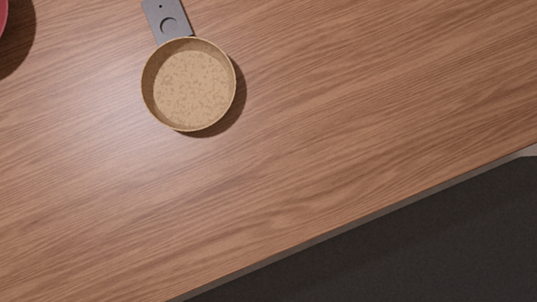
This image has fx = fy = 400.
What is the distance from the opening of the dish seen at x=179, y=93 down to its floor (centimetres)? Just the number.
3
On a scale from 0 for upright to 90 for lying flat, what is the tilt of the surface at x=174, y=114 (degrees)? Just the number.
90
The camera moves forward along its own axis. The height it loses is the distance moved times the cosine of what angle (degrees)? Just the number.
4
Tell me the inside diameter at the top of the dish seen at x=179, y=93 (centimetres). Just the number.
11
